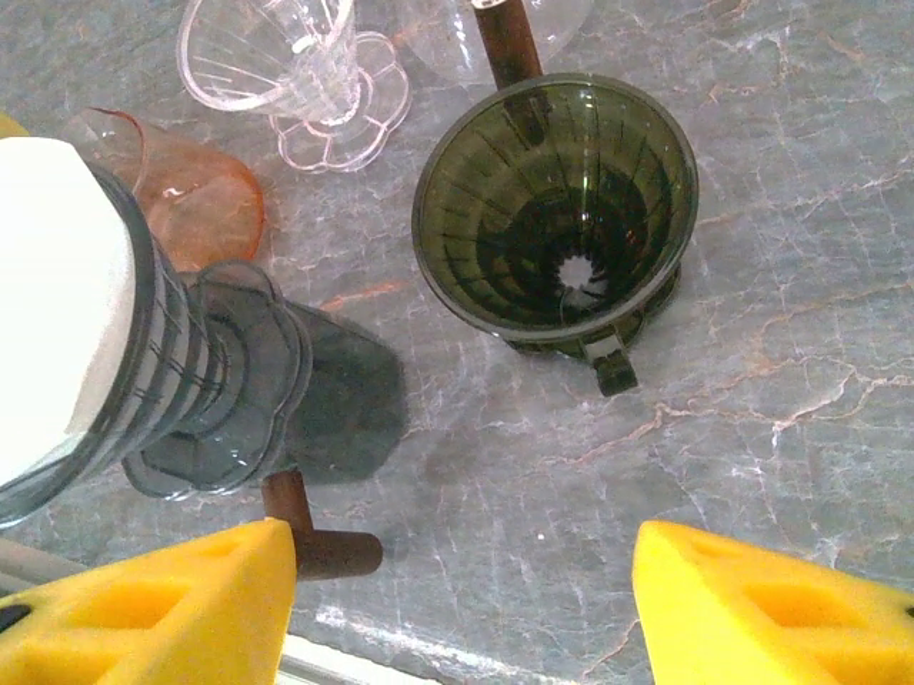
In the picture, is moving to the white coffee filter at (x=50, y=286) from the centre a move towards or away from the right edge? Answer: away from
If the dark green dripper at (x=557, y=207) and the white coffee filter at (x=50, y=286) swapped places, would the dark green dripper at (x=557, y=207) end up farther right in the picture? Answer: no
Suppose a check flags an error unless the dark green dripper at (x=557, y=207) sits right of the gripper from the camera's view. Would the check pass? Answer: yes
